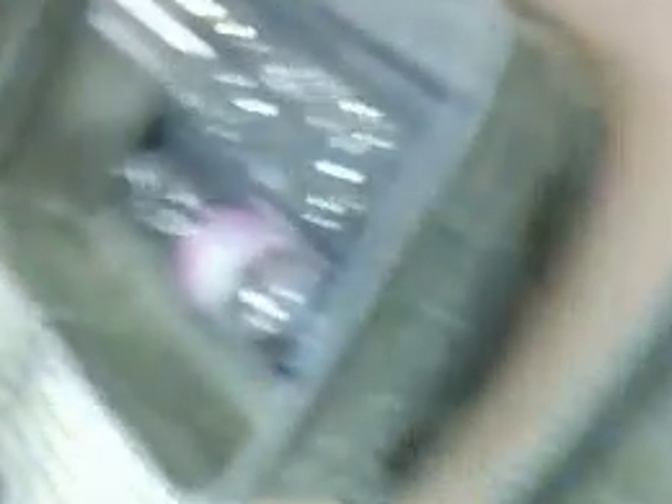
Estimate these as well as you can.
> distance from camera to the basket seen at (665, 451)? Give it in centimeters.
32.6
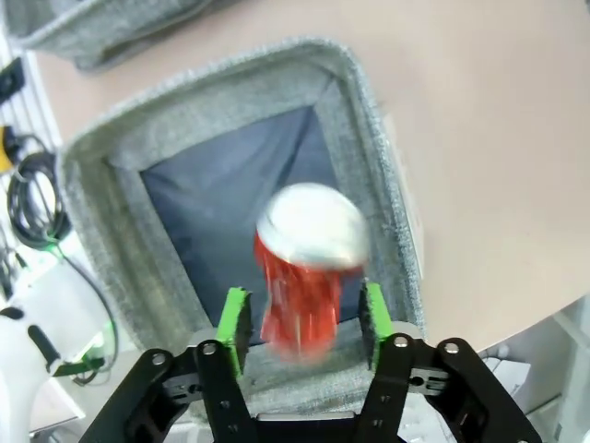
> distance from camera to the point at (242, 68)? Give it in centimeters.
19.2
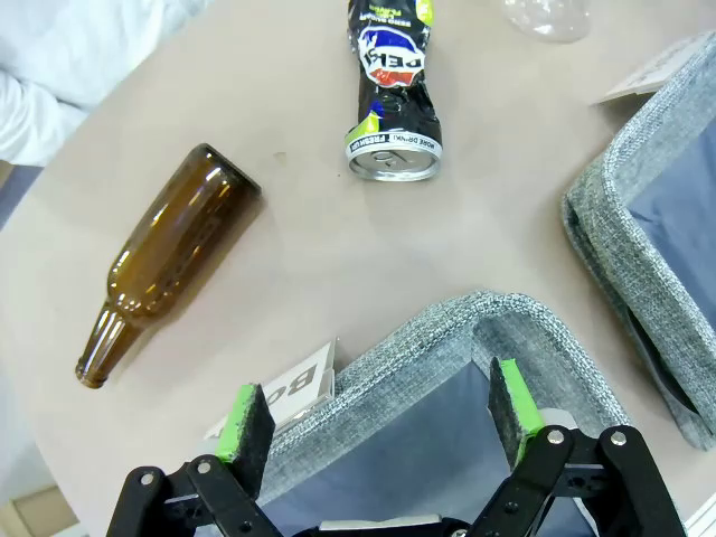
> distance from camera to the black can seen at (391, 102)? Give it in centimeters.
20.9
